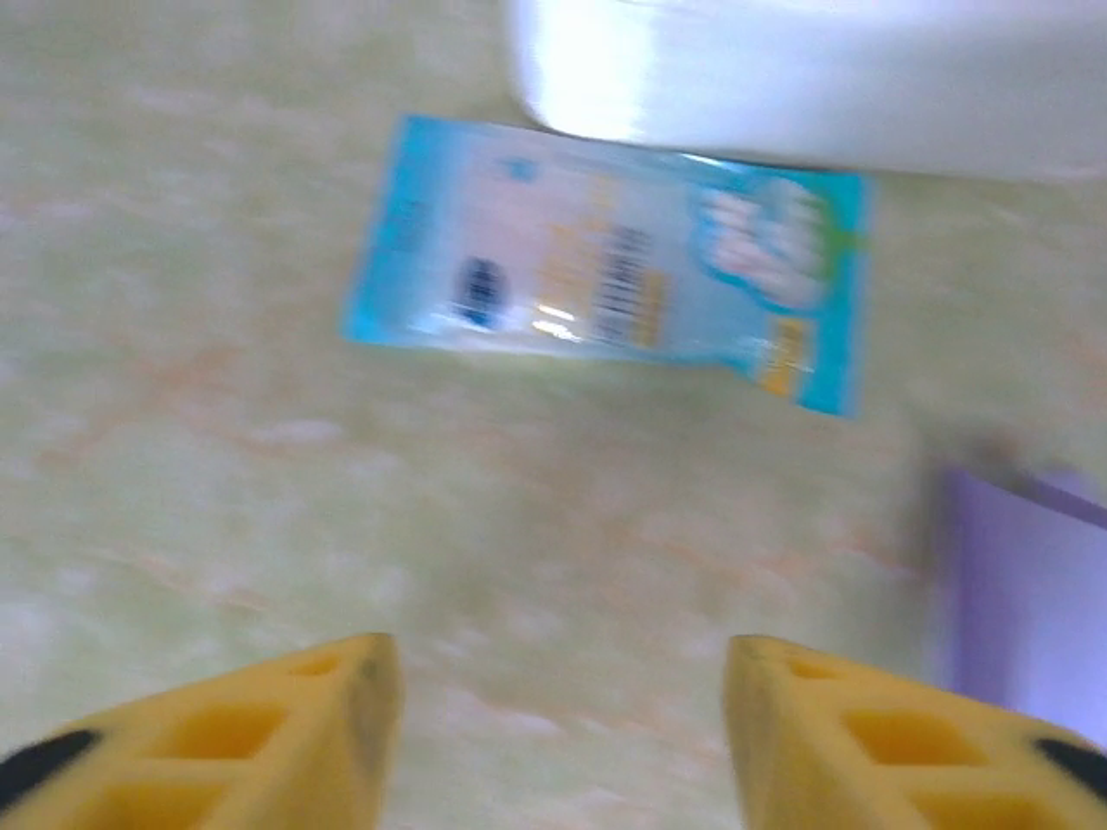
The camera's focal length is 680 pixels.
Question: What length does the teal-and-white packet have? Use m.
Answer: It's 0.177 m long.

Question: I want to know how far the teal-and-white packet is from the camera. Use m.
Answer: Looks like 0.231 m.

